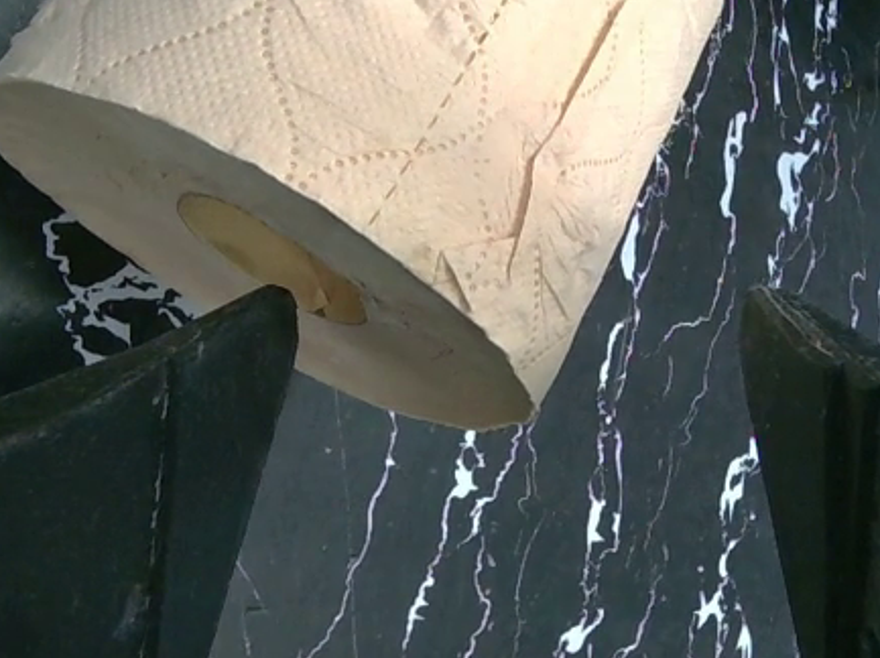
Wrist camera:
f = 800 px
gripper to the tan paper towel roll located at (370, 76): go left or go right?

left

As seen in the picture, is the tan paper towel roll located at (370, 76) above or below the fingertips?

above

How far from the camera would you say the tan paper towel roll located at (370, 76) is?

about 108 millimeters

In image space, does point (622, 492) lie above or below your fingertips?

below

